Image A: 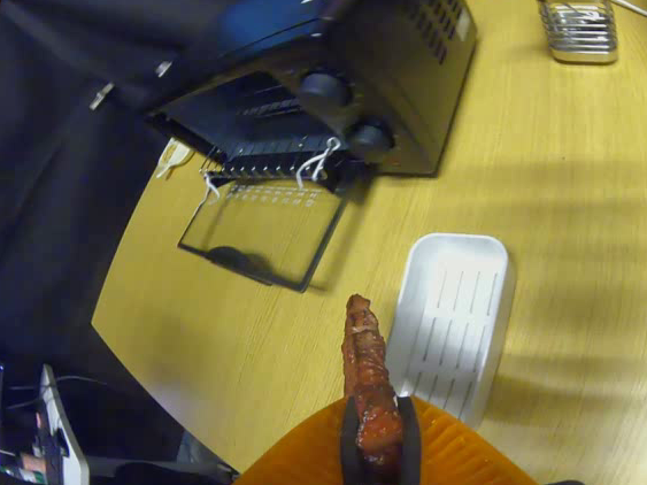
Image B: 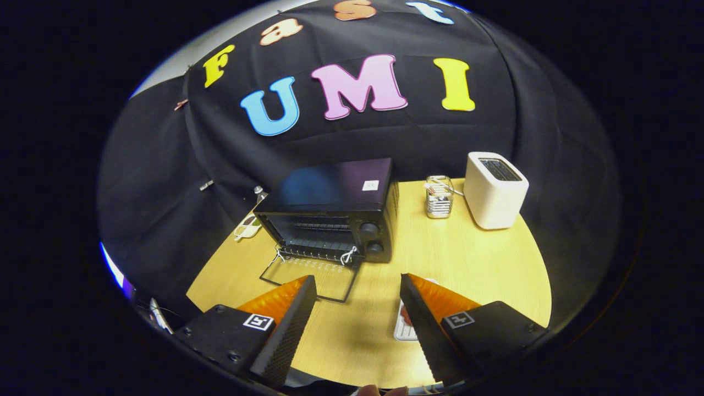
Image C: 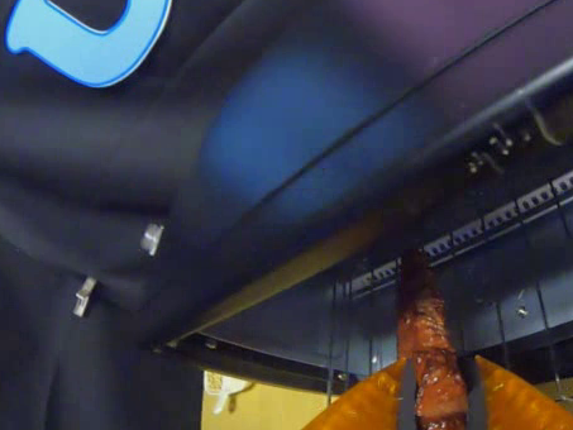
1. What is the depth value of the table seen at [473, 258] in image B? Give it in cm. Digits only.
33.6
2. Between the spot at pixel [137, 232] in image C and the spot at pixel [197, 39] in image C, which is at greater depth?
spot at pixel [137, 232] in image C
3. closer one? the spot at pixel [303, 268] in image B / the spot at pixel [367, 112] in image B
spot at pixel [303, 268] in image B
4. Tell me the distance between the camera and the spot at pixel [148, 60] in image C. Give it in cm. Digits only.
59.8
